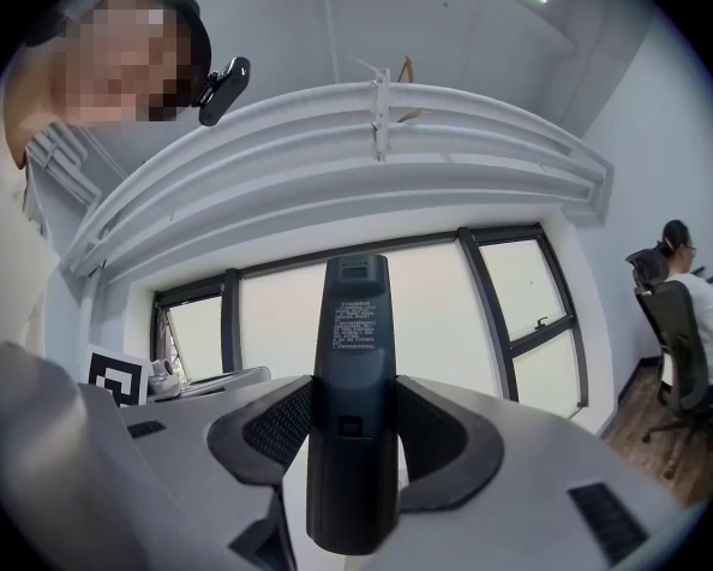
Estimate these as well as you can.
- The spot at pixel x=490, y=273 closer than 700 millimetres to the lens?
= No.
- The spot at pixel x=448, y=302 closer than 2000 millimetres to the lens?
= Yes.
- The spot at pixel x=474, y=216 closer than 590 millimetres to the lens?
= No.
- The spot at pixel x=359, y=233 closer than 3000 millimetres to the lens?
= Yes.
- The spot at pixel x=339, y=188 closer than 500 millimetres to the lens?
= No.
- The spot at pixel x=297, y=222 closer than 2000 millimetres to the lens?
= Yes.
